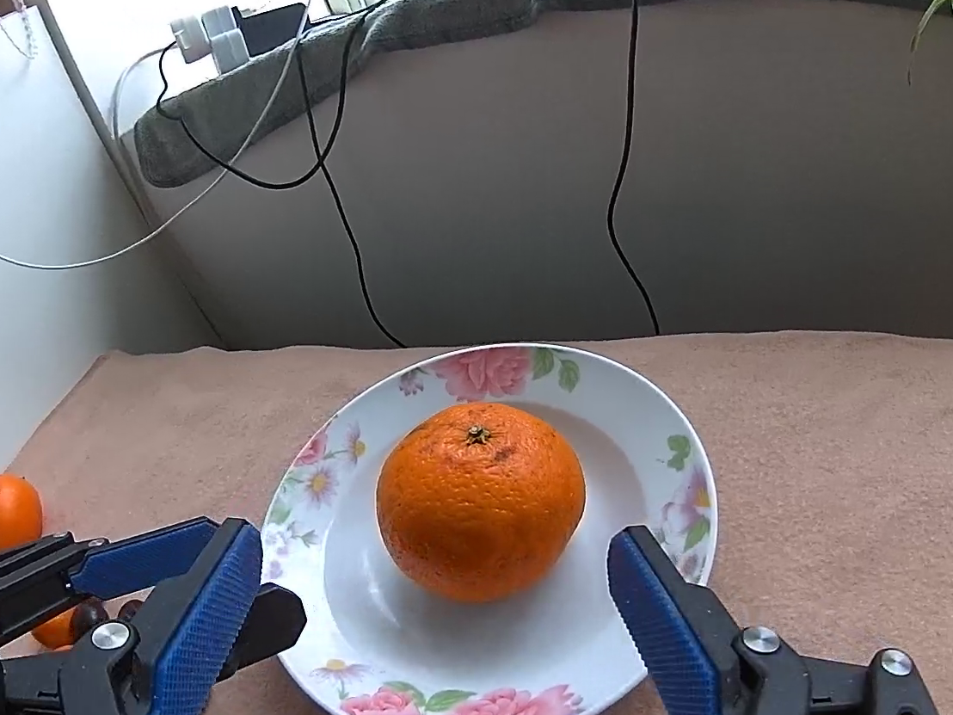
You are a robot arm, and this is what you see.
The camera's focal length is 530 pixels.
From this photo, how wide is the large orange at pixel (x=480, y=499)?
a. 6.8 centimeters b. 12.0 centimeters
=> a
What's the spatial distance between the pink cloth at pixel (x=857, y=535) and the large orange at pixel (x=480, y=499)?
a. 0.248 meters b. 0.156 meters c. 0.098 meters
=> b
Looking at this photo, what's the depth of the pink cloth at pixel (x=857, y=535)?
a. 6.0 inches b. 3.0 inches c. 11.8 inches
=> a
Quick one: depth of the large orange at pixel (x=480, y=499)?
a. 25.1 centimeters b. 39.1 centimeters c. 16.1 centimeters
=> c
